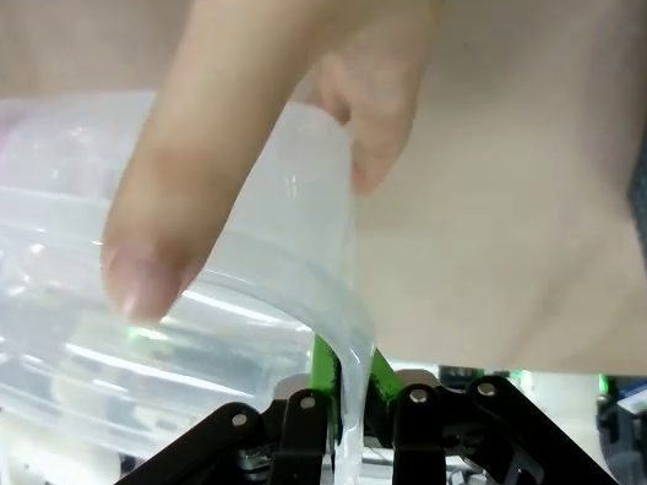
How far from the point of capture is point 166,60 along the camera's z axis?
299 mm

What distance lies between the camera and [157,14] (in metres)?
0.272

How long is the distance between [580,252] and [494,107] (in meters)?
0.167

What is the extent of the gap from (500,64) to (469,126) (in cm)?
5.2

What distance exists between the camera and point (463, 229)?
358 mm

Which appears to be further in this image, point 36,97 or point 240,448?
point 36,97

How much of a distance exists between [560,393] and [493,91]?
507mm

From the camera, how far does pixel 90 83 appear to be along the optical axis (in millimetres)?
325

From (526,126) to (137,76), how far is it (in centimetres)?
29.4

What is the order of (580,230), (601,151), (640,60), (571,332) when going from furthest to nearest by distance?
(571,332)
(580,230)
(601,151)
(640,60)

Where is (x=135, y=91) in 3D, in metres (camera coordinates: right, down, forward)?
(-0.153, -0.123, 0.324)

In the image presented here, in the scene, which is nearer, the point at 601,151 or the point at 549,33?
the point at 549,33

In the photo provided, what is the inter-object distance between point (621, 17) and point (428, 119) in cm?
15.3

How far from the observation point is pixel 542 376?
599 millimetres

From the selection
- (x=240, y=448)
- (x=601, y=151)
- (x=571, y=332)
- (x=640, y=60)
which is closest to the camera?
(x=240, y=448)

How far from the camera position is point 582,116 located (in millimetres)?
262

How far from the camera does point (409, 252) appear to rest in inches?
15.42

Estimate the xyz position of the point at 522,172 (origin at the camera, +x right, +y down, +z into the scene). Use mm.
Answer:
(148, -53, 306)

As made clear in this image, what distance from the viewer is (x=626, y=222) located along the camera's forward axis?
31.1 centimetres

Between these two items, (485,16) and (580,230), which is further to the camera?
(580,230)

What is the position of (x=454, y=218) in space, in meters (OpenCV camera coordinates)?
(0.107, -0.020, 0.352)

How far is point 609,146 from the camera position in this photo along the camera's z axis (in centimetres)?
27.0

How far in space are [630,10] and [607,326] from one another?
34.0 centimetres
